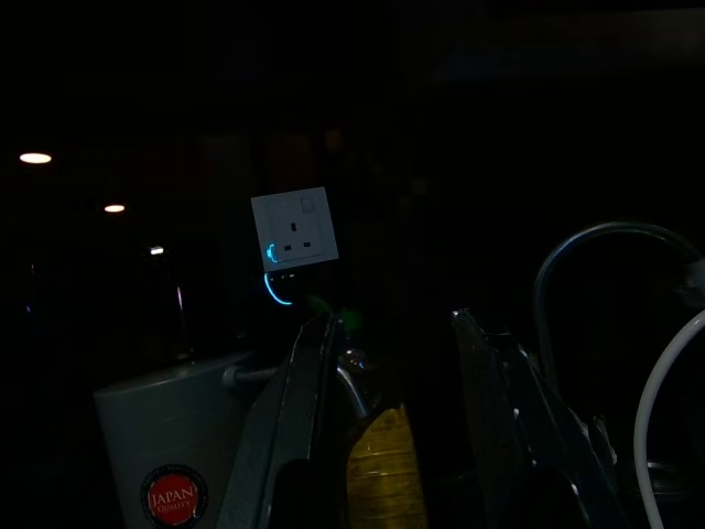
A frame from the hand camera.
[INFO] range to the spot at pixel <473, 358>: 10 centimetres.
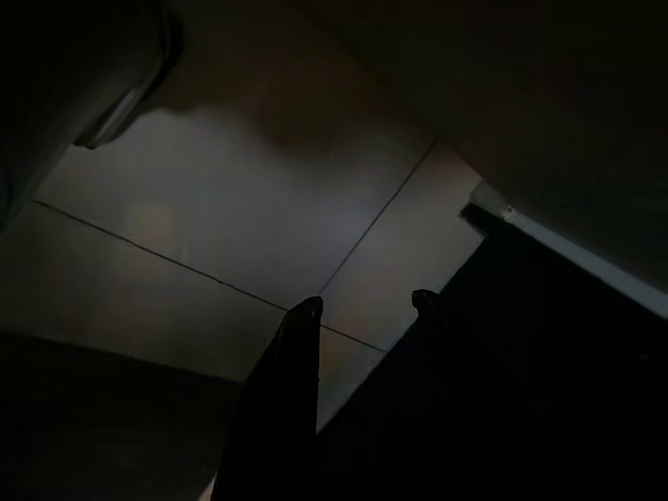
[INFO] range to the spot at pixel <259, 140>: 63 centimetres.
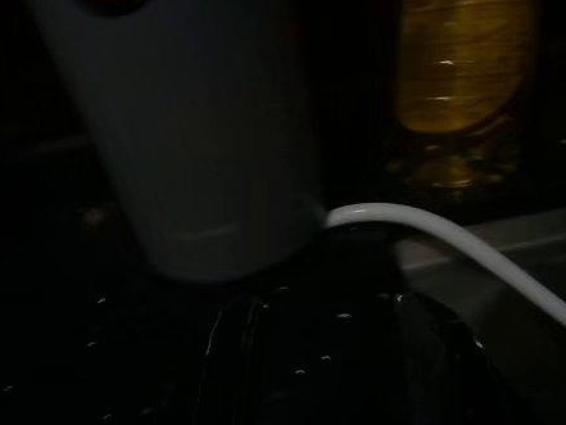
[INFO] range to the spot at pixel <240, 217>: 26 centimetres.
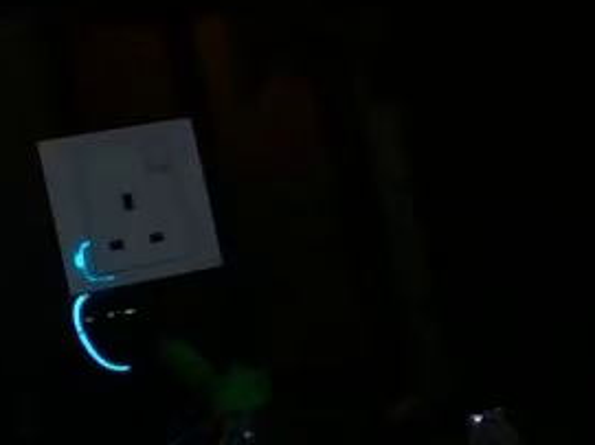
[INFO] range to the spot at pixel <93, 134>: 49 centimetres.
